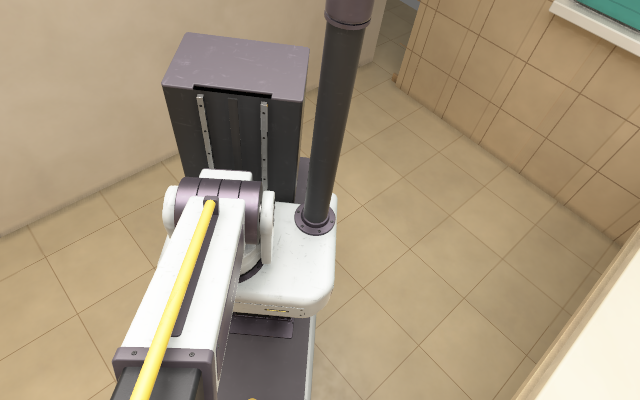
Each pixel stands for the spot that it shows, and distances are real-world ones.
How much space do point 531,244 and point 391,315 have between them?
90.3 centimetres

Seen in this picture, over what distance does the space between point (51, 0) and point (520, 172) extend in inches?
95.38

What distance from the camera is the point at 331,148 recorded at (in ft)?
2.176

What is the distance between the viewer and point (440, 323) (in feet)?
5.901

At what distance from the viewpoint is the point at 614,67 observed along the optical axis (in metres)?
1.790

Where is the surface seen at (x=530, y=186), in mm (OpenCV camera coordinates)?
(1246, -80, 2371)

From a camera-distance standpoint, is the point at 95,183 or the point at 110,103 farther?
the point at 95,183

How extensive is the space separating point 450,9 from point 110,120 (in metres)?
1.871

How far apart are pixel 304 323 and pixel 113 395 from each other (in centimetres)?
115.7

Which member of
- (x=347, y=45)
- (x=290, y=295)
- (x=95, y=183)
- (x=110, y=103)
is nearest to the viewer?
(x=347, y=45)

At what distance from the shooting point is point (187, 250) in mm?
493

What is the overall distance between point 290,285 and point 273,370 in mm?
739

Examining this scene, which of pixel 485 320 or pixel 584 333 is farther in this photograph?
pixel 485 320

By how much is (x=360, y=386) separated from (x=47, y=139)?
64.86 inches

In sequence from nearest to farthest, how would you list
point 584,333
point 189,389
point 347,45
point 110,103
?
point 189,389
point 347,45
point 584,333
point 110,103

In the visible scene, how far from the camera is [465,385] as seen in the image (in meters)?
1.648

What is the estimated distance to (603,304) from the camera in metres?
0.918

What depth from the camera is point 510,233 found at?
7.038ft

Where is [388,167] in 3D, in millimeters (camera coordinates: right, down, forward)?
(401, -190, 2346)

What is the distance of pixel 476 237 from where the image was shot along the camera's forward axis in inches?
82.92

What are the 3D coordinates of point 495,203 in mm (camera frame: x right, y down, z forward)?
(992, 20, 2263)

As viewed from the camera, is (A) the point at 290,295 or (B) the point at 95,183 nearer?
(A) the point at 290,295

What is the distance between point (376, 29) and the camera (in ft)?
9.056
